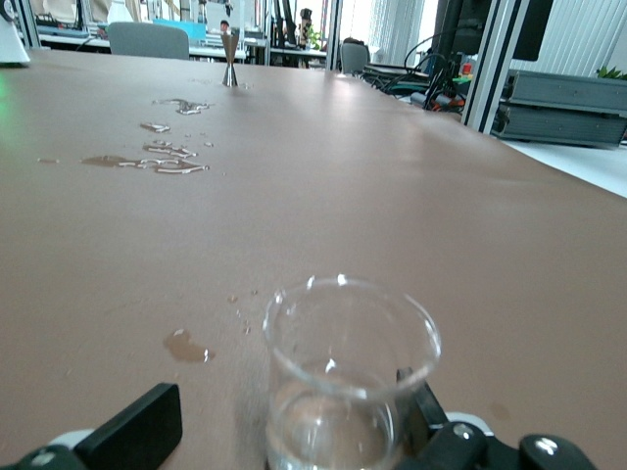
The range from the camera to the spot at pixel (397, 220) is 33 cm.
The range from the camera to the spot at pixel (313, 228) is 30 cm.
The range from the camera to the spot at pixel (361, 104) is 90 cm.
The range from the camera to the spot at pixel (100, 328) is 18 cm.
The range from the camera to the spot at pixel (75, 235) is 26 cm.
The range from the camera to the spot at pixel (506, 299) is 24 cm.
